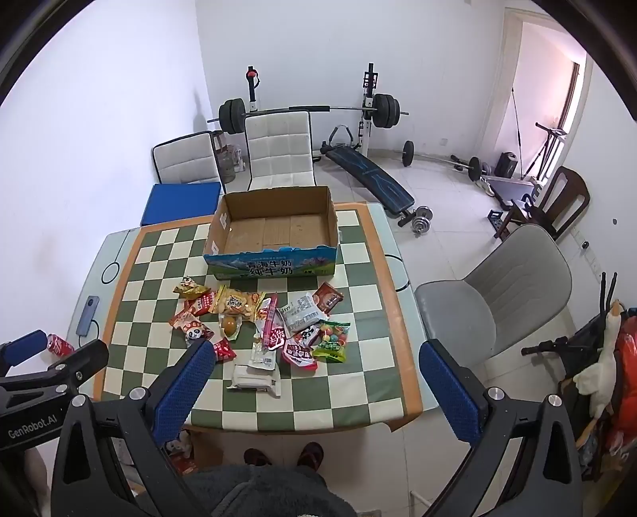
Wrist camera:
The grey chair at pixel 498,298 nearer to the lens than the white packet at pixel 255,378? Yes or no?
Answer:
no
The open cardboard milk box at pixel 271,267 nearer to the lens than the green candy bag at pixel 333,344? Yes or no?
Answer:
no
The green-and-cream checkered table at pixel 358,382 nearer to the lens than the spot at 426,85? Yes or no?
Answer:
yes
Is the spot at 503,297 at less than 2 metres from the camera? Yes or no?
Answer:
yes
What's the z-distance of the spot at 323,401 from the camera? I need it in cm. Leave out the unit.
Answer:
46.0
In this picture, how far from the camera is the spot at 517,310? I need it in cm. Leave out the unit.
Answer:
70.2
